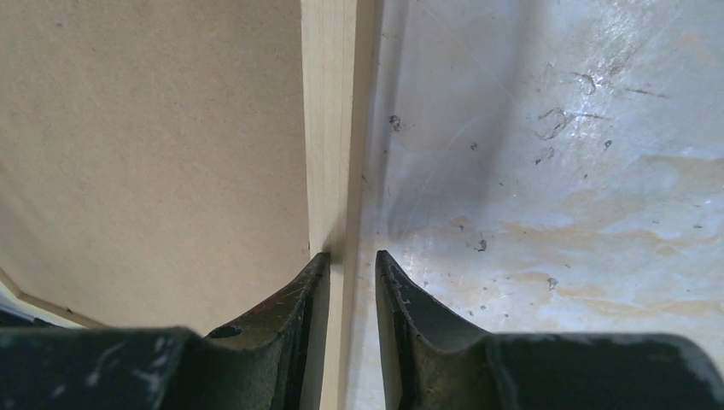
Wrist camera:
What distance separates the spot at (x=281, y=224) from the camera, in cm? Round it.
17 cm.
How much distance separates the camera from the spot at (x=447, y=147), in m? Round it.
0.12 m.
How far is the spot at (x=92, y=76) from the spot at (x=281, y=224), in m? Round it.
0.10 m.
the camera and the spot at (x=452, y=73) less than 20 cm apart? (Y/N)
Y.
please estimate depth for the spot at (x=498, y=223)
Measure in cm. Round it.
13 cm.
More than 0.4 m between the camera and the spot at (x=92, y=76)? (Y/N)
N.
